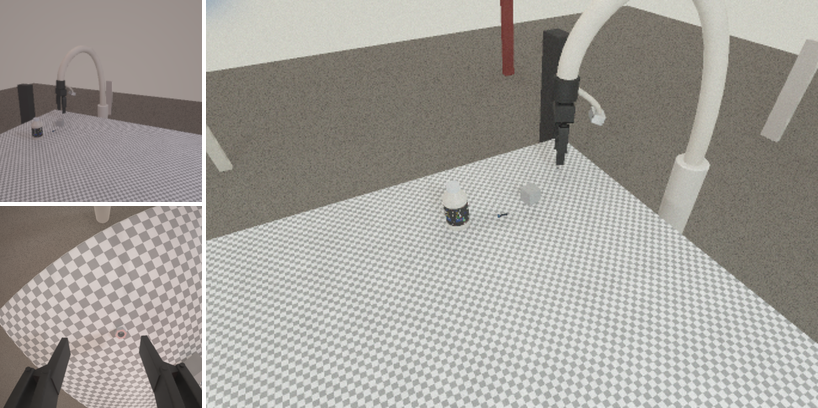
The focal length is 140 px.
Tell me whether the surface at (x=144, y=368) is closer to the camera than the nut near (x=121, y=335).
[a] Yes
[b] No

b

Distance of the surface at (x=65, y=251) from the lens?
[a] 132.3 centimeters
[b] 88.4 centimeters
[c] 296.5 centimeters
[d] 198.1 centimeters

b

What's the depth of the cube near (x=197, y=367) in this frame?
[a] 53.6 centimeters
[b] 16.0 centimeters
[c] 29.2 centimeters

b

